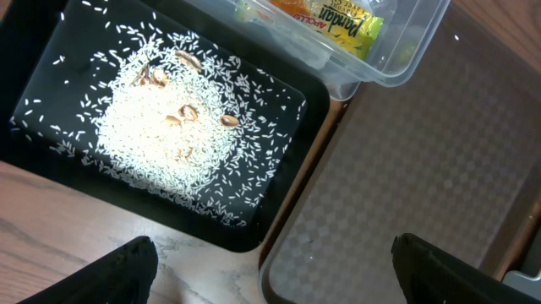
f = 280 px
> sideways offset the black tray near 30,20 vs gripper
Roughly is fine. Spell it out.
Left two hundred six millimetres.
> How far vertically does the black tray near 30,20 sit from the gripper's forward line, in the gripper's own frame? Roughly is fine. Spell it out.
Up seventy-one millimetres.
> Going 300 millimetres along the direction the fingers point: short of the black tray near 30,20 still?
Nope.
